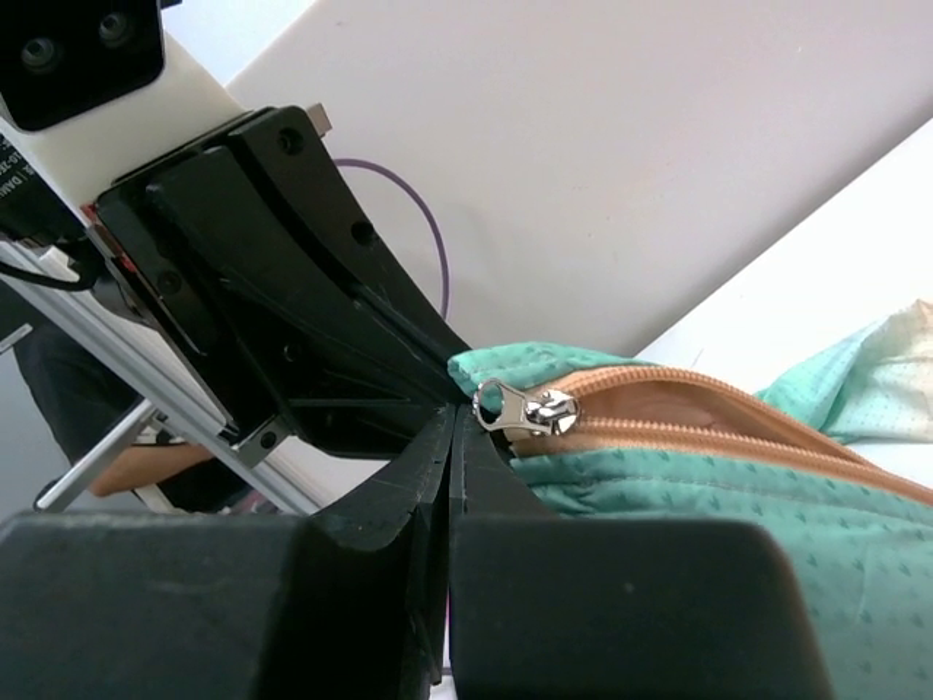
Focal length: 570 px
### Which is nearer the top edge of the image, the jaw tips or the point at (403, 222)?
the point at (403, 222)

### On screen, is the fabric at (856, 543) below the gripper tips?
yes

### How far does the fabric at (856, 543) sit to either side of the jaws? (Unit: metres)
right: 0.084 metres

